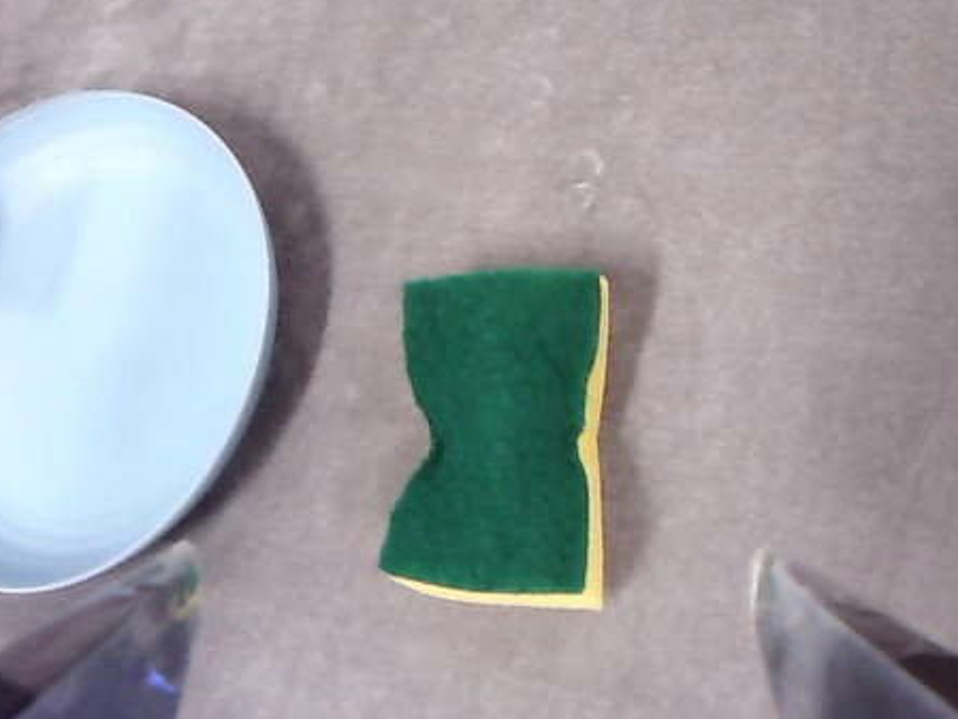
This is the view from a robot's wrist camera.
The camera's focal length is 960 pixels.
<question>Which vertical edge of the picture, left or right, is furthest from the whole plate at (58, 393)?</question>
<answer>Right</answer>
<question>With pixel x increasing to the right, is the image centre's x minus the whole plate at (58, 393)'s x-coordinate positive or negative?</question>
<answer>Positive</answer>
